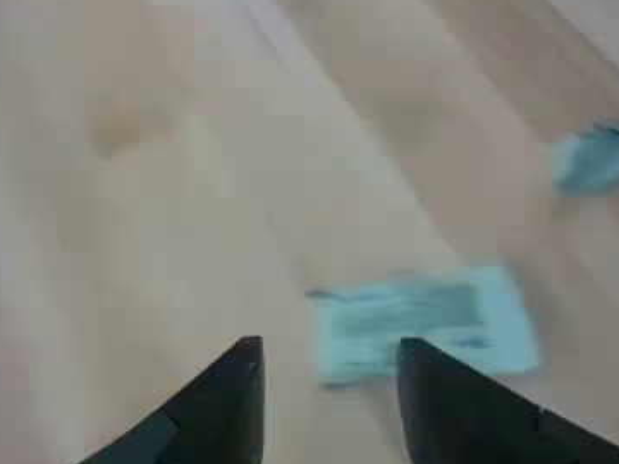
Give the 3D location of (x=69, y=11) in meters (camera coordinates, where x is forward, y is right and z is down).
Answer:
(0.245, -0.106, -0.097)

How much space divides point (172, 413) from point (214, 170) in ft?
0.463

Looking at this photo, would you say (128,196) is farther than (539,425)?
Yes

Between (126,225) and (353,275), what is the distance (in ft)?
0.282

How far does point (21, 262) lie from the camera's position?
20.6 cm

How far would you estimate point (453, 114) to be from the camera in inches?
7.59

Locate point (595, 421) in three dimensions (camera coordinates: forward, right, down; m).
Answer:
(0.153, 0.078, 0.052)

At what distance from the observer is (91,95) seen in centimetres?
22.7

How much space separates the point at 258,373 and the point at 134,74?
0.174 metres

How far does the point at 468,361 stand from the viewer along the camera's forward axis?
0.164m

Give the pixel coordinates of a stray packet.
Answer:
[423,317]

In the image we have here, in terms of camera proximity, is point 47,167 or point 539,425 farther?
point 47,167

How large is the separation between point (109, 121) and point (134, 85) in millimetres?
18

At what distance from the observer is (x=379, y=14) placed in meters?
0.212

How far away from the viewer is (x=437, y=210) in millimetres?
182

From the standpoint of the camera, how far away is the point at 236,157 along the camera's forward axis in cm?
20.3

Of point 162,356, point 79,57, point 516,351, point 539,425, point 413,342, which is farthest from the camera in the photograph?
point 79,57

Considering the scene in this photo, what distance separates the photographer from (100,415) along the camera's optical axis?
17.9 centimetres
